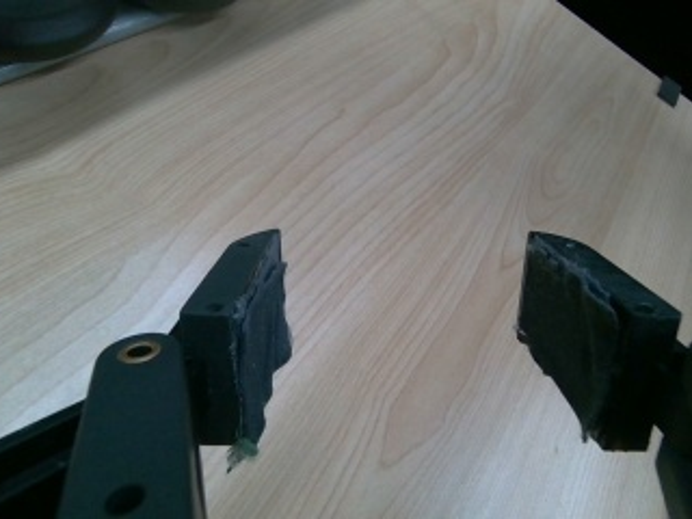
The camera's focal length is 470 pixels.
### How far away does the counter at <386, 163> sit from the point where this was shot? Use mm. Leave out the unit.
268

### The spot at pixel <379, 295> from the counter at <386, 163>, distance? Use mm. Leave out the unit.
86

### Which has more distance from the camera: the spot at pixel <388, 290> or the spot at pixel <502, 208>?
spot at pixel <502, 208>

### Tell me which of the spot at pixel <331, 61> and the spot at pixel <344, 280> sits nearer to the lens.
spot at pixel <344, 280>

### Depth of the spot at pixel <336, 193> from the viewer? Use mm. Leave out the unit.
245

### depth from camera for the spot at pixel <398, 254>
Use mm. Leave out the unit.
238

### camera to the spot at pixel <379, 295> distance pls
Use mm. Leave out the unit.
222

